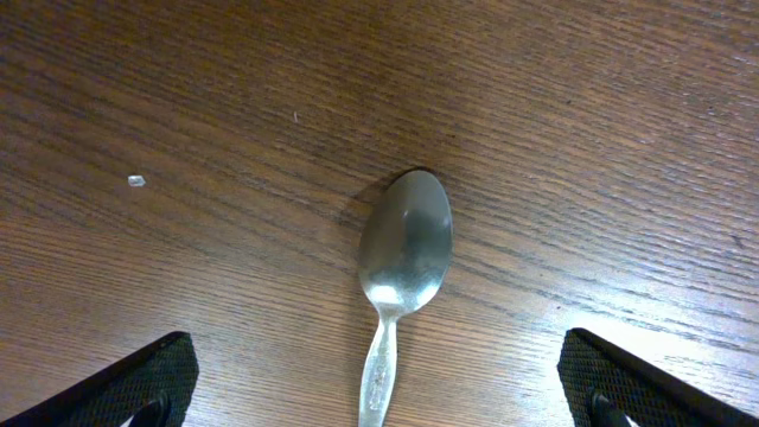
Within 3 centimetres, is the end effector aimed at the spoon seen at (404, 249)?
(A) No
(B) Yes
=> (B) Yes
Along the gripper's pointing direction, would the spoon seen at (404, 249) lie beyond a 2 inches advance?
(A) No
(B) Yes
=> (A) No
